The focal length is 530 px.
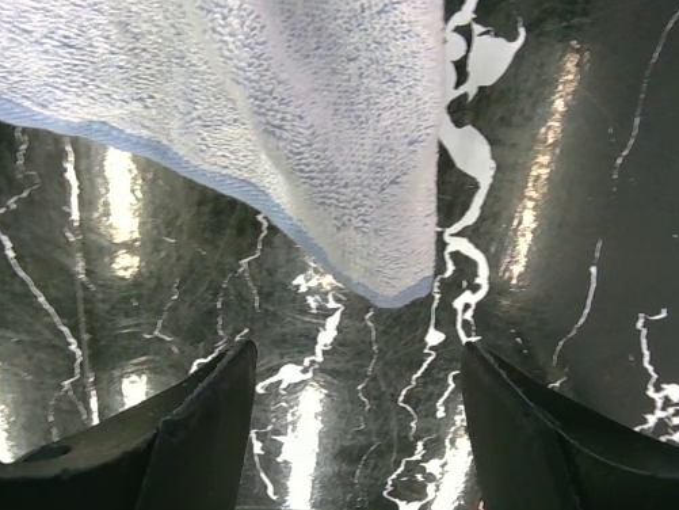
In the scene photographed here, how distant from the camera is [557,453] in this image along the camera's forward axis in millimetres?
75

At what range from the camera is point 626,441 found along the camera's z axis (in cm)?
7.7

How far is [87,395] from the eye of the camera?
206 millimetres

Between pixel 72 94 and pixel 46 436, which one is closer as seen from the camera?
pixel 72 94

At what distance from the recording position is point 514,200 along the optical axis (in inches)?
6.87

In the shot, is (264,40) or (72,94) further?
(72,94)

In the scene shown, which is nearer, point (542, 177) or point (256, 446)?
point (542, 177)

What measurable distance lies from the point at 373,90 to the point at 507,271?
9.4 centimetres

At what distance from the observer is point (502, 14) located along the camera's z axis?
0.150 metres

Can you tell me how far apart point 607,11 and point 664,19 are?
0.017 meters

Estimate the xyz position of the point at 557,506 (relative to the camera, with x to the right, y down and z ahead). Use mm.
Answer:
(32, 37, 74)

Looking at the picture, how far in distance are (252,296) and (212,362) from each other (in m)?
0.061

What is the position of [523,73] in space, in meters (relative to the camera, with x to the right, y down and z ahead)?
(0.055, -0.054, 0.158)

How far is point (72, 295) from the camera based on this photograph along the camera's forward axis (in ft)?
0.613

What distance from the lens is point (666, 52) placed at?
0.509 ft

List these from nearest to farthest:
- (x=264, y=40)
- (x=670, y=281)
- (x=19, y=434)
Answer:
1. (x=264, y=40)
2. (x=670, y=281)
3. (x=19, y=434)

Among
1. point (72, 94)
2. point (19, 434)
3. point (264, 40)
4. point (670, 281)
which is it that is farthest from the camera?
point (19, 434)

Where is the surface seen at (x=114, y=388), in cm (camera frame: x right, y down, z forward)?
(-8.7, 5.2, 20.5)

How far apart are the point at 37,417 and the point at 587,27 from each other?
238 millimetres

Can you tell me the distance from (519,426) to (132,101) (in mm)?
134

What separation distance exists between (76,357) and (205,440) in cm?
12.0

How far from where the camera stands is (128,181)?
0.557 ft

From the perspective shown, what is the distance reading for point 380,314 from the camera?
0.193m
